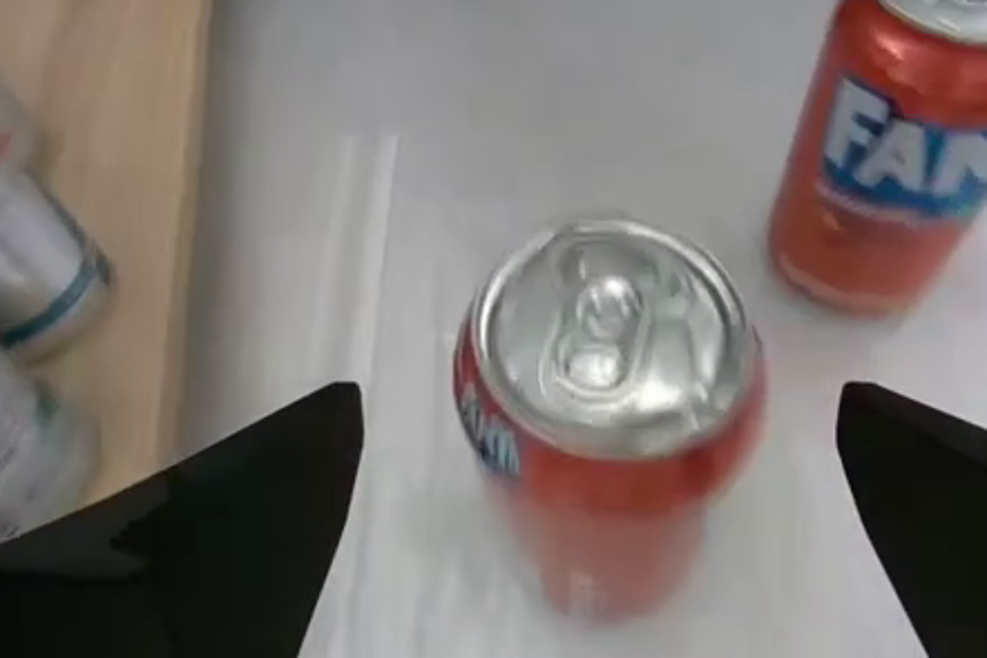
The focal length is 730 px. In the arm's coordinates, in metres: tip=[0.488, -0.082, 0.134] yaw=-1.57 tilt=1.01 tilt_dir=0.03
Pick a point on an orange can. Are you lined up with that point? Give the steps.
Orange can: at (610, 409)
Where the gripper would land, going straight down: (591, 458)
Offset right in the picture ≈ 0.003 m
Offset up in the picture ≈ 0.009 m
Picture right, in the arm's axes = (cos(yaw), sin(yaw)) = (cos(-1.57), sin(-1.57)) = (0.001, -1.000)
Picture up, in the arm's axes = (-sin(yaw), cos(yaw)) = (1.000, 0.001)
Move = offset right * picture right + offset up * picture up = 0.003 * (0.001, -1.000) + 0.009 * (1.000, 0.001) = (0.009, -0.003) m
Goal = tip + move = (0.488, -0.082) + (0.009, -0.003) = (0.497, -0.085) m
Length of the move = sqrt(0.009^2 + (-0.003)^2) = 0.009 m
Lined up (within 0.02 m)? 0.009 < 0.02, so yes
